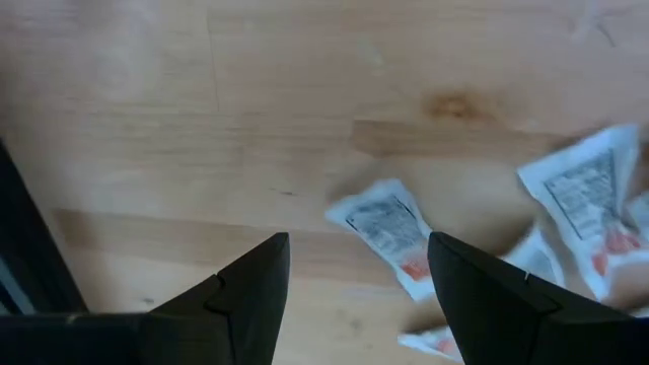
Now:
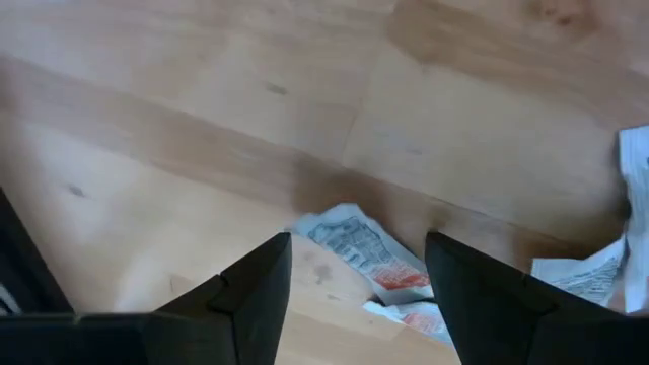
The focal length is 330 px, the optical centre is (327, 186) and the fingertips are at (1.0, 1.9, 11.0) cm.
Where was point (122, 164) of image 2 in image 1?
[178, 271]
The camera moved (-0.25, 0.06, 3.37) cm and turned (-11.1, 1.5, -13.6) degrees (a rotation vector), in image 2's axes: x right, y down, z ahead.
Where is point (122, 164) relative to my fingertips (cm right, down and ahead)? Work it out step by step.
In image 1: (178, 271)
Lens distortion: small
With the camera's turn undone = (178, 271) rotated by (11.1, -1.5, 13.6) degrees = (162, 169)
Disparity in x = 162 - 122 = 40 px
Pixels from centre = 162 - 327 = -165 px
Depth = (focal length * move right - pixels from centre * move ahead) / disparity = (330 * (-0.25) - (-165) * 3.37) / 40 = (-82.5 - (-556.05)) / 40 = 473.55 / 40 = 11.8 cm
Right of the camera = (x - centre x) * depth / focal length = (122 - 327) * 11.8 / 330 = -7.3 cm
Down from the camera = (y - centre y) * depth / focal length = (164 - 186) * 11.8 / 330 = -0.8 cm
From the fingertips = (right, down, depth) - fingertips = (-7.3, -0.8, 11.8) - (1.0, 1.9, 11.0) = (-8.3, -2.7, 0.8) cm
If I closed now, would that point be between the fingertips? no
